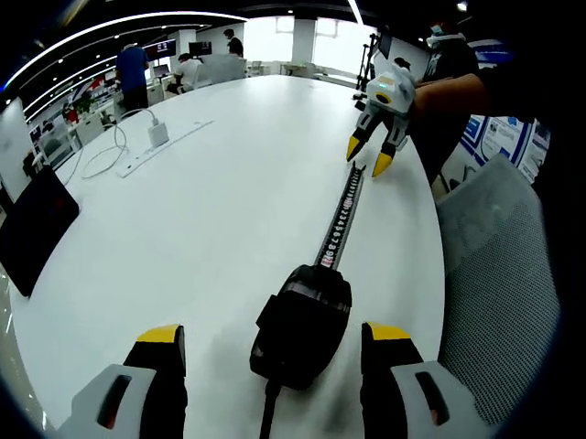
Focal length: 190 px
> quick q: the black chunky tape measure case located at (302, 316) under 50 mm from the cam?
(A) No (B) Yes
A
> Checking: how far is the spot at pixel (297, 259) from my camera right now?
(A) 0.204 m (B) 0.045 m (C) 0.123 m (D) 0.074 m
A
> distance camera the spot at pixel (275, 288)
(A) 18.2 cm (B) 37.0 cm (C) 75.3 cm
A
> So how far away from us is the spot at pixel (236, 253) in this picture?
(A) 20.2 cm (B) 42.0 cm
A
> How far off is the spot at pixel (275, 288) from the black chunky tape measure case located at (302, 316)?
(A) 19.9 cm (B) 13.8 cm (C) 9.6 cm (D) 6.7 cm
C
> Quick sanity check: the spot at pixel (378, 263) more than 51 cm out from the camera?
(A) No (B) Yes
A
